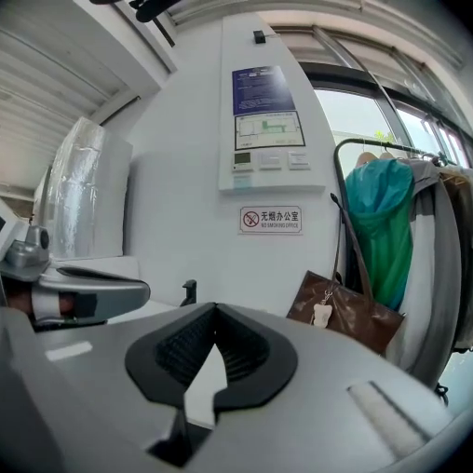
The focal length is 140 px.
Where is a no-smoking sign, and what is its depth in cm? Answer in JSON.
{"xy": [271, 220], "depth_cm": 52.4}
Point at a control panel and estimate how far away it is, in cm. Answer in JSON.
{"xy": [242, 161], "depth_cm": 52.3}
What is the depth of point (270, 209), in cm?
52.7
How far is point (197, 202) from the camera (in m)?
0.63
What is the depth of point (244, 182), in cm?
51.9
